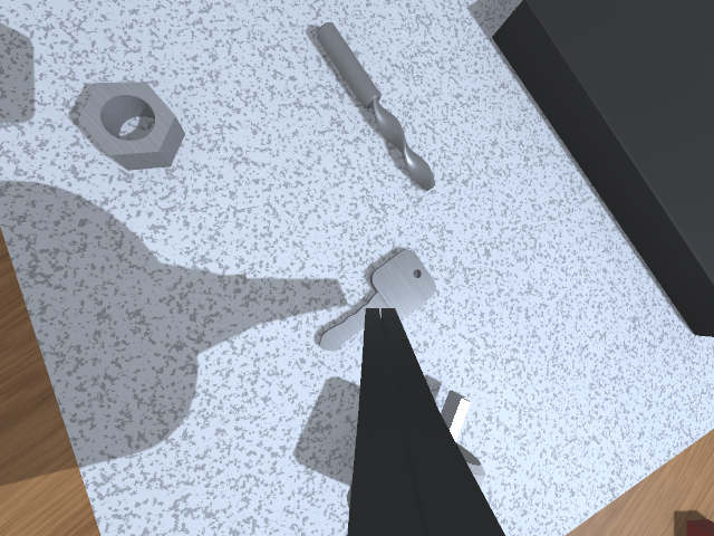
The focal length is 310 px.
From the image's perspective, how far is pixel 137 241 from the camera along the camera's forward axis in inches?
4.67

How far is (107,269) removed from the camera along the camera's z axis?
0.12 m

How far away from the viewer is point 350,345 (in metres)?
0.14

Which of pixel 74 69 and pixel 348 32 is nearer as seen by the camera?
pixel 74 69

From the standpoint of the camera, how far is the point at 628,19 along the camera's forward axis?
16.3cm

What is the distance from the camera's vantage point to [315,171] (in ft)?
0.45

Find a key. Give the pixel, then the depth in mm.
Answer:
[388,293], 138 mm

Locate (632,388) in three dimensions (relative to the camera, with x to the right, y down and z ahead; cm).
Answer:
(15.2, 6.6, 17.3)

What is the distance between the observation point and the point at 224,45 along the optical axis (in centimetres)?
13.3

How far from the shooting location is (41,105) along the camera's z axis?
114 mm

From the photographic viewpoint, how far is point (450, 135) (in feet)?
0.52

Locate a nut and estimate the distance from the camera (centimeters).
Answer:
(127,106), 11.5 centimeters

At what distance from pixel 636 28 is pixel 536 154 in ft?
0.26

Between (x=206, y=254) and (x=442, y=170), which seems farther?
(x=442, y=170)

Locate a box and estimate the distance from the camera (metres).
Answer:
(634, 122), 0.157 metres

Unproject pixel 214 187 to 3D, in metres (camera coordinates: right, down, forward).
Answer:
(-0.057, -0.033, 0.127)

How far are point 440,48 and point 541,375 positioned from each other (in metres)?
0.17

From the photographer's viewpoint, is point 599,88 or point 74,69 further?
point 599,88

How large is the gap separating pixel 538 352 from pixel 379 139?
0.433 ft

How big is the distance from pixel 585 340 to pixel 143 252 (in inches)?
8.38
